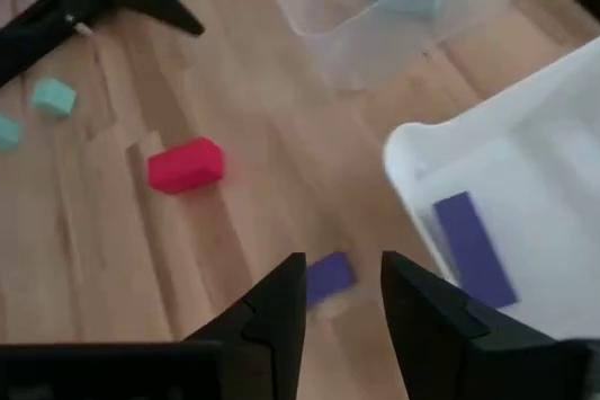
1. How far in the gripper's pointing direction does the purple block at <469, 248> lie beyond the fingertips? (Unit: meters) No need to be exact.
around 0.11 meters
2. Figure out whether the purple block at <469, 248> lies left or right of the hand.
right
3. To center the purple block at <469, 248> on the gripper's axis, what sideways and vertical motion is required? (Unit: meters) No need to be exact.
0.09 meters right and 0.05 meters down
